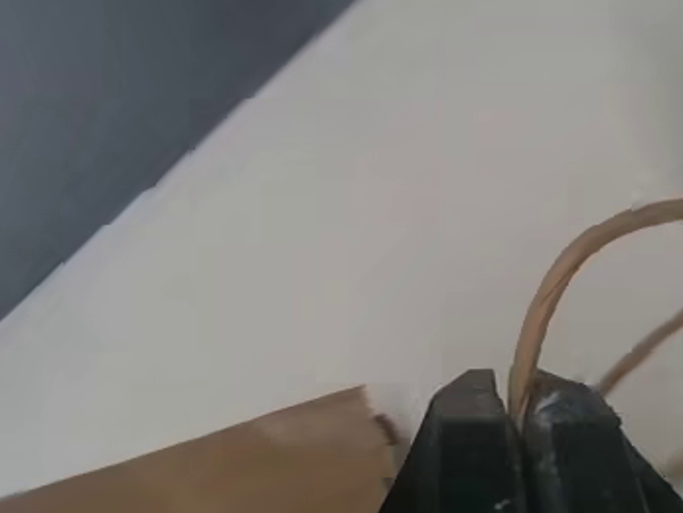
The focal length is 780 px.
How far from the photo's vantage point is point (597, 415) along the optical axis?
3.00 inches

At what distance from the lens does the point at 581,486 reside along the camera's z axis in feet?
0.21

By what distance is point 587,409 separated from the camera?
0.08 metres

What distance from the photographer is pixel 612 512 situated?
63mm
